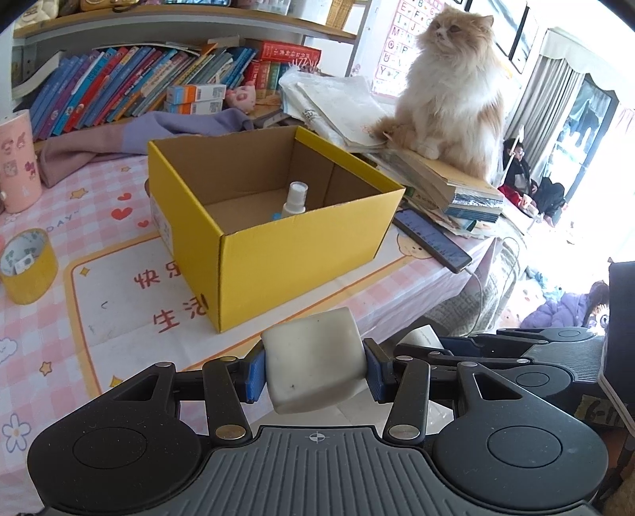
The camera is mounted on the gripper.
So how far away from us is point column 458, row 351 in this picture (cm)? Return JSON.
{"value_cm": 20.6}
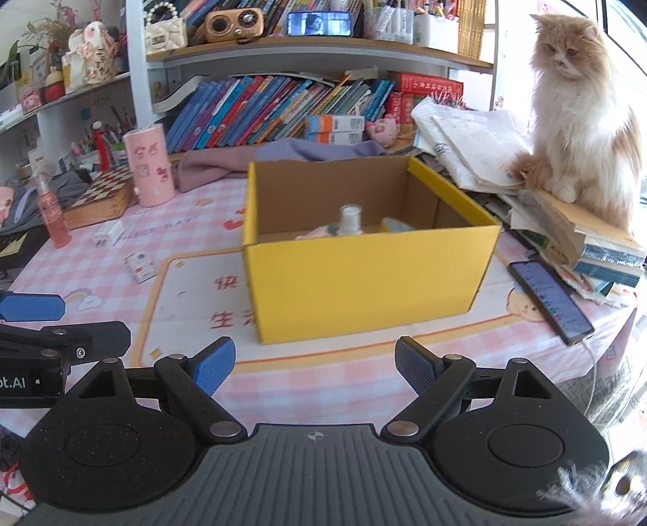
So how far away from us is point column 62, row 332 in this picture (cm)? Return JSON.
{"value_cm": 9.6}
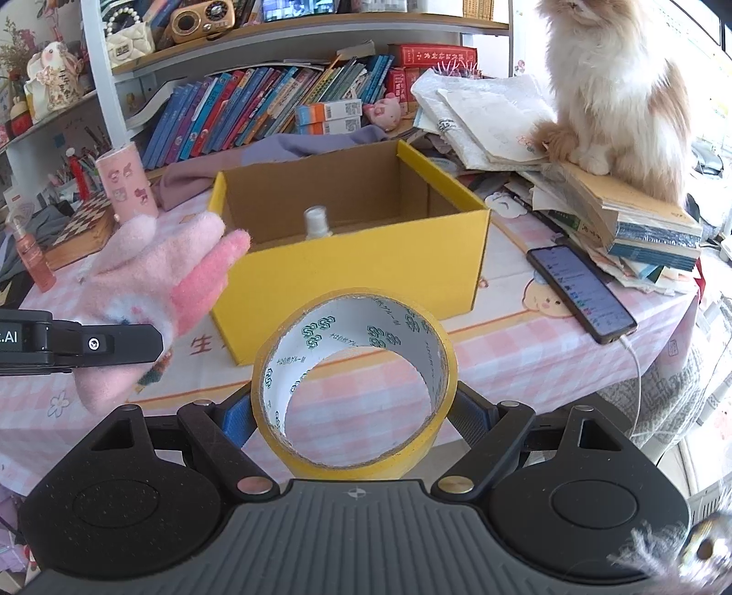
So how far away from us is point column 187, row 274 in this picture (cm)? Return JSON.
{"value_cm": 14.1}
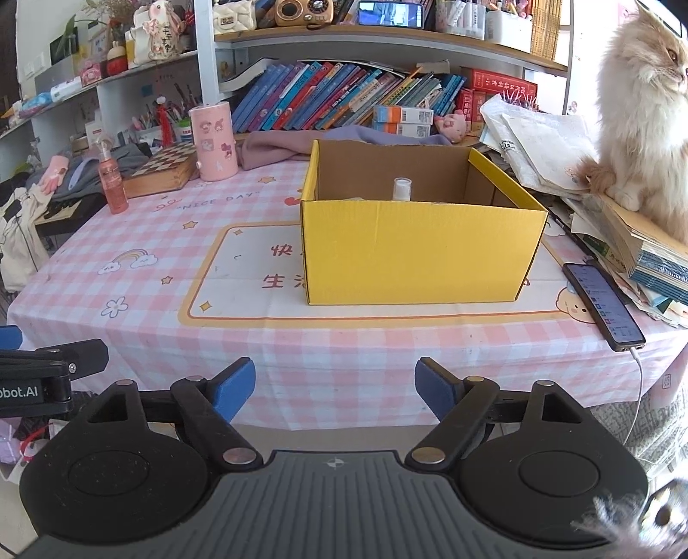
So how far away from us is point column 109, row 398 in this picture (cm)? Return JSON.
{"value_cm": 6.9}
